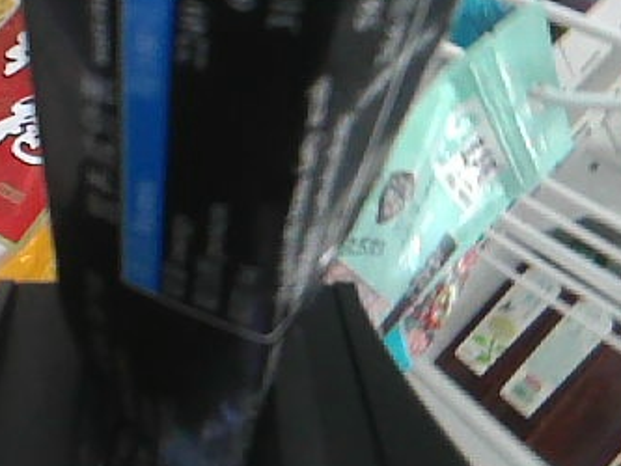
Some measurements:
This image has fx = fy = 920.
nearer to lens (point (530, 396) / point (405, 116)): Point (405, 116)
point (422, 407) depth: 4 in
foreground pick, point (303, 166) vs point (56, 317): Point (303, 166)
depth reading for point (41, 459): 3 in
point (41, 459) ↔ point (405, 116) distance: 2 in
